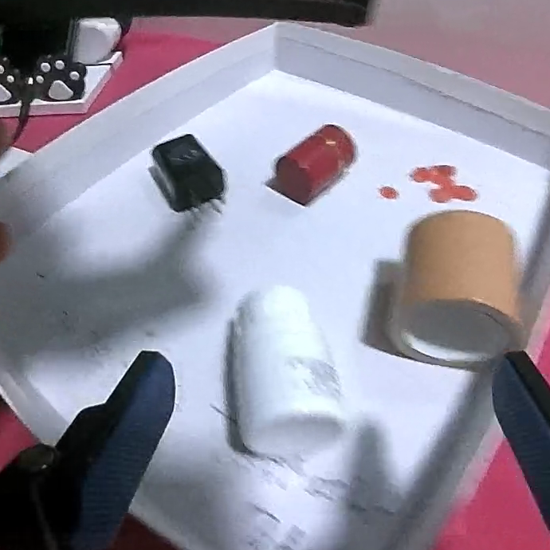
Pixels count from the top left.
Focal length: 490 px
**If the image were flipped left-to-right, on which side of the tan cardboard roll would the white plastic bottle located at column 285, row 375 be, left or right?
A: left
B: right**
B

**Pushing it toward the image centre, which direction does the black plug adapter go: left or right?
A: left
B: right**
B

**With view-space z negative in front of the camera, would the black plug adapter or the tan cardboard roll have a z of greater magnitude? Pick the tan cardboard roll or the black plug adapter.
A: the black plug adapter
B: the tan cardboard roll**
A

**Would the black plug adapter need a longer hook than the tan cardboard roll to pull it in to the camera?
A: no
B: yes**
B

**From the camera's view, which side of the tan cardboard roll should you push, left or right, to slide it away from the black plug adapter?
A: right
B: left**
B

